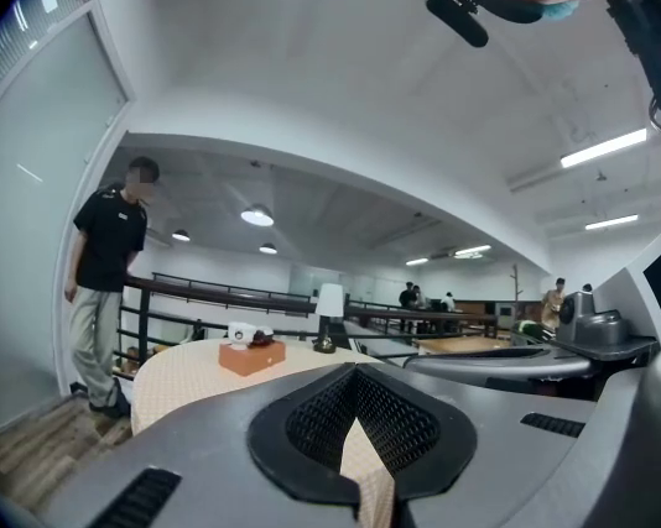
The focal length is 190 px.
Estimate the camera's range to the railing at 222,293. Roughly 1.17 metres from the viewpoint.
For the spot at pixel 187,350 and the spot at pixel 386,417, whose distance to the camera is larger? That's the spot at pixel 187,350.
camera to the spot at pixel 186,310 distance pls 5.23 metres.
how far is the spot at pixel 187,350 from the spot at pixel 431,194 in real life Around 2.28 metres, point to point.
